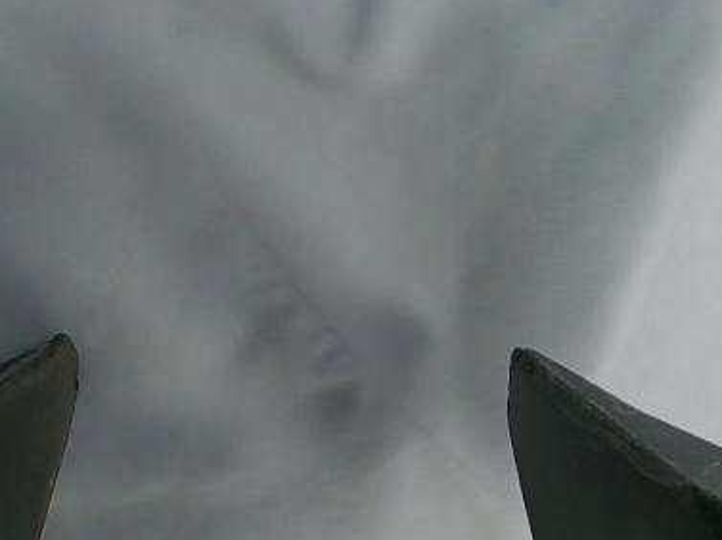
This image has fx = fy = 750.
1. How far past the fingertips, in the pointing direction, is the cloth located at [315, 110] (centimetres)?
6 cm
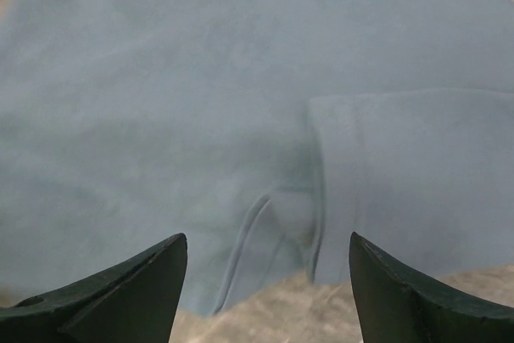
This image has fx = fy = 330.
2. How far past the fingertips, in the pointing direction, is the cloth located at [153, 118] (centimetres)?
9 cm
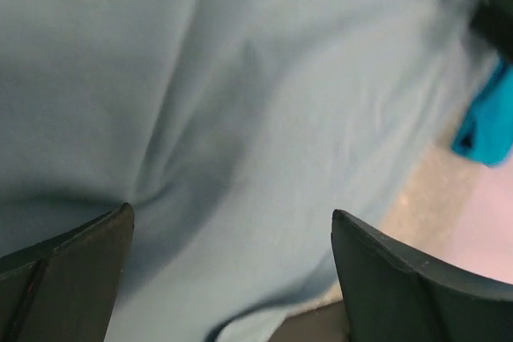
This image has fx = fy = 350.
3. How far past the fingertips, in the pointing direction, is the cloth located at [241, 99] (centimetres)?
7 cm
